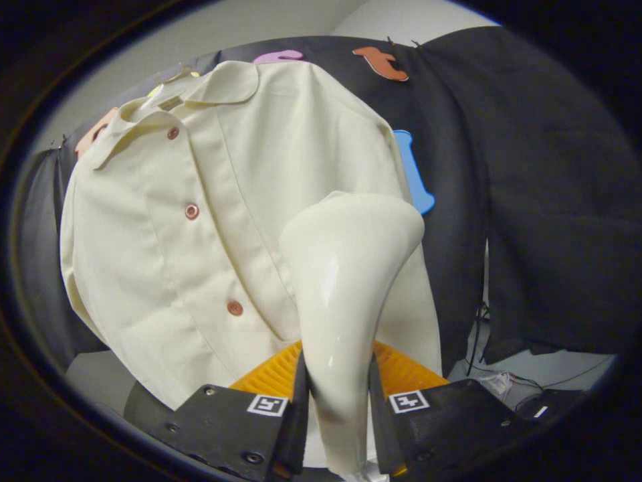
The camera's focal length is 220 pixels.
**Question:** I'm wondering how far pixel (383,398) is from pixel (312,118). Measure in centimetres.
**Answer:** approx. 26.6 cm

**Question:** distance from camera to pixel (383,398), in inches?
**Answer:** approx. 2.4 in

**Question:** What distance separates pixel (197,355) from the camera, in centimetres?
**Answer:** approx. 15.9 cm

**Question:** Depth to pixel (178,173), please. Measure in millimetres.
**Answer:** approx. 163 mm

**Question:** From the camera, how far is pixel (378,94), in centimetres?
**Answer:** approx. 58.6 cm

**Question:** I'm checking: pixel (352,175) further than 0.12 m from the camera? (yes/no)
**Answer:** yes

